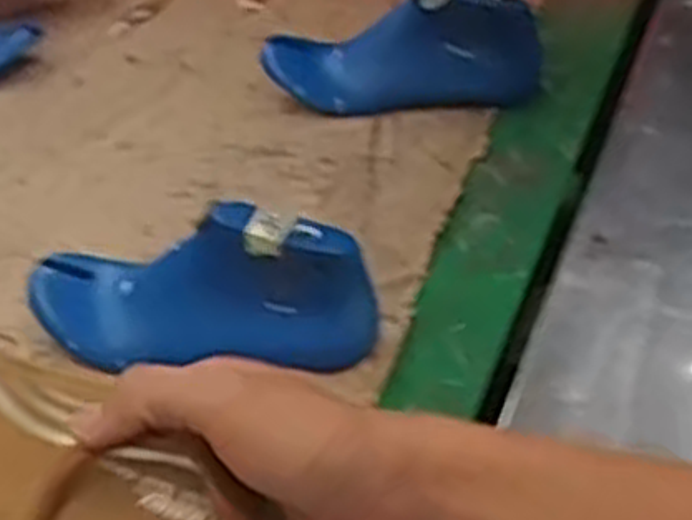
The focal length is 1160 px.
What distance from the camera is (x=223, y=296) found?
2.260 feet

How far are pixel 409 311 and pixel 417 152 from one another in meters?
0.205

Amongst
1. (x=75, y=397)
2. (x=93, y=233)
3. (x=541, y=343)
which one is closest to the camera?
(x=75, y=397)

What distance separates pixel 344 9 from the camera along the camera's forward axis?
1158 mm

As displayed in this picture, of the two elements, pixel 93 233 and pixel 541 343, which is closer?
pixel 541 343

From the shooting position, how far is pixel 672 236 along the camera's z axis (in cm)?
77.9

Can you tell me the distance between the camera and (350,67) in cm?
96.2

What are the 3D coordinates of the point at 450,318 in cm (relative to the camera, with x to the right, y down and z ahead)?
(6.6, 3.7, 73.2)

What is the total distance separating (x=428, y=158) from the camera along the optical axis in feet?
2.900

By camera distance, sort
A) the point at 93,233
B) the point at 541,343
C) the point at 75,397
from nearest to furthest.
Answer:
the point at 75,397 → the point at 541,343 → the point at 93,233

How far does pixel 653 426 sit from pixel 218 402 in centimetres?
33.1

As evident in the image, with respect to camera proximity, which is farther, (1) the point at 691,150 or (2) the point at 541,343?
(1) the point at 691,150

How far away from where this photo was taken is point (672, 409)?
0.654m

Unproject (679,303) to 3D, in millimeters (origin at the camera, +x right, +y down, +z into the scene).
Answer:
(205, 27, 717)

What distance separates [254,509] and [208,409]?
0.045 meters

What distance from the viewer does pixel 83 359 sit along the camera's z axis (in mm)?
719

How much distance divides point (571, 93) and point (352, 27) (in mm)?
272

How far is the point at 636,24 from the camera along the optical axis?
1059 millimetres

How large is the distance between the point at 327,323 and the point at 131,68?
19.87 inches

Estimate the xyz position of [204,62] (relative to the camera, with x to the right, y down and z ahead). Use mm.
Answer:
(-130, -181, 1089)

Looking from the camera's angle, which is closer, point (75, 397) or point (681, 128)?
point (75, 397)

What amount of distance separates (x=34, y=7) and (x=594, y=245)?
27.87 inches

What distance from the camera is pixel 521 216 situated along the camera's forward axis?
81.5cm
